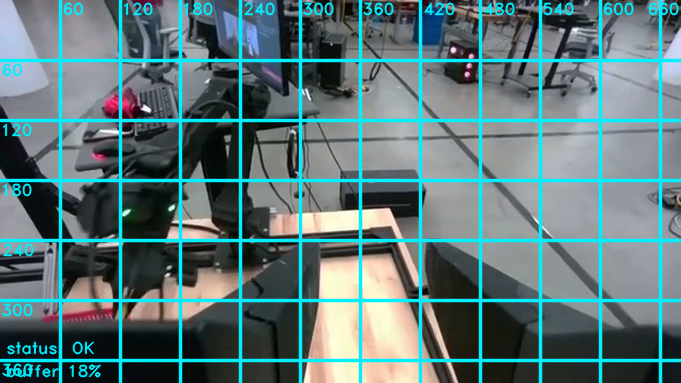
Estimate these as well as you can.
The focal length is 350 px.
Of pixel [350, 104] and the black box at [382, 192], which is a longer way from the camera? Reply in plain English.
Pixel [350, 104], by depth.
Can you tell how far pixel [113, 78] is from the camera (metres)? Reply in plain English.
3.99 meters, roughly.
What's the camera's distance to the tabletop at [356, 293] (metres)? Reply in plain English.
Somewhere near 0.77 meters.
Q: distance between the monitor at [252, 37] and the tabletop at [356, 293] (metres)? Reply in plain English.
They're about 0.82 meters apart.
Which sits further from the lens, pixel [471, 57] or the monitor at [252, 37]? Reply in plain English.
Farther: pixel [471, 57]
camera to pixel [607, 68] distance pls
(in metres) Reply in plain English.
Depth: 5.22 meters.
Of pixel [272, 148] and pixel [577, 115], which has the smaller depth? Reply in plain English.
Pixel [272, 148] is closer to the camera.
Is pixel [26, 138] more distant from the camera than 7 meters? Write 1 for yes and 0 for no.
0
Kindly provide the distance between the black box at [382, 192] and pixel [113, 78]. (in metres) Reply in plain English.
Looks like 3.69 meters.
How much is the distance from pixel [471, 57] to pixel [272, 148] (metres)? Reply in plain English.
They're about 3.04 meters apart.
